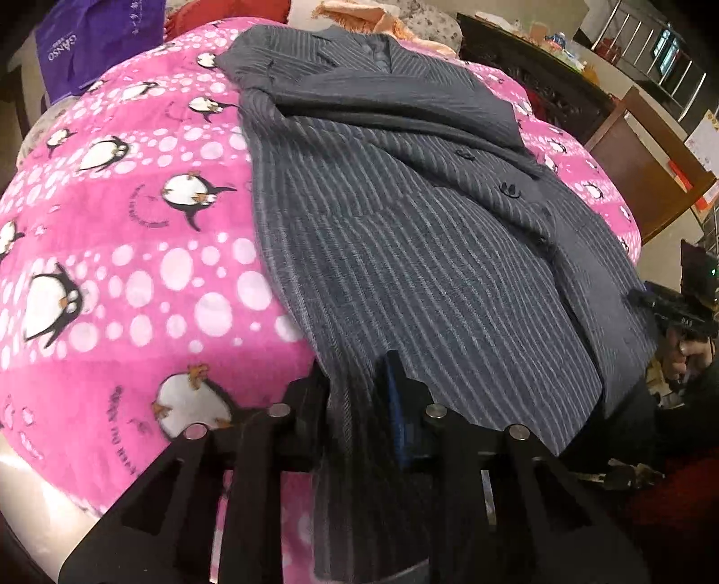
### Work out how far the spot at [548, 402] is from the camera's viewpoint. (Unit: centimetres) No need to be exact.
14 cm from the camera.

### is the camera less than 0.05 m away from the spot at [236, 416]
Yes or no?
No.

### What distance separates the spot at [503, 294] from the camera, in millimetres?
About 160 mm.

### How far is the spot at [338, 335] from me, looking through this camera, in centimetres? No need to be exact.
It's about 13 cm away.

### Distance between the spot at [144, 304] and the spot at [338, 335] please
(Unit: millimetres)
It comes to 101 mm.

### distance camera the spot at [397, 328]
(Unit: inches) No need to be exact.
I'd say 5 in.

